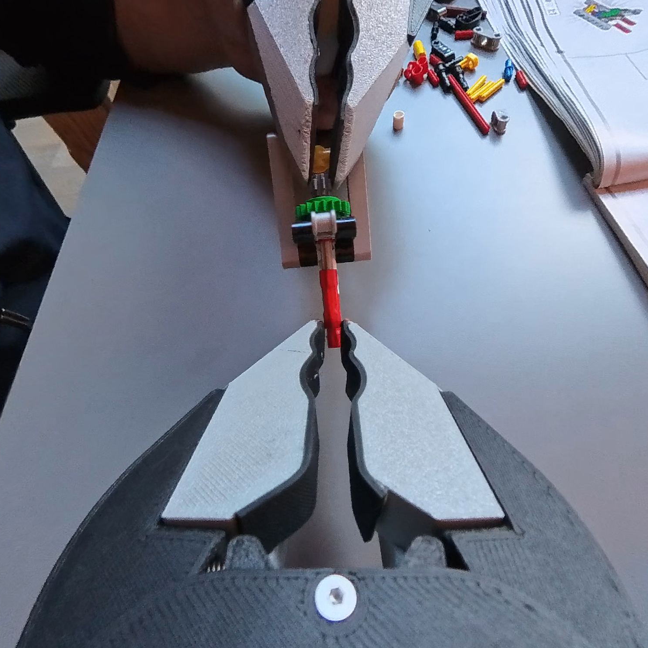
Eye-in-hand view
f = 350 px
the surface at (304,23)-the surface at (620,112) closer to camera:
The surface at (304,23).
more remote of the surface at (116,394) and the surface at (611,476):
The surface at (116,394).
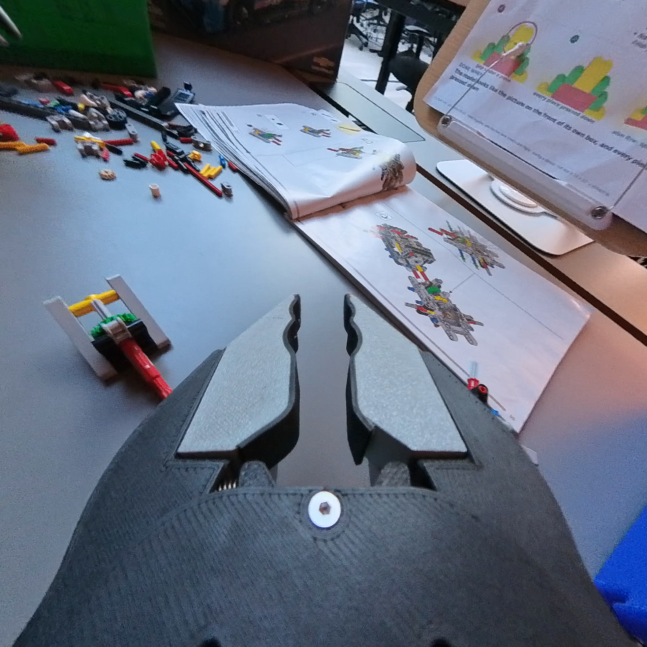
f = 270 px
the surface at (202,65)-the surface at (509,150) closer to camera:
The surface at (509,150).
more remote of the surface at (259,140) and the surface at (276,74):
The surface at (276,74).
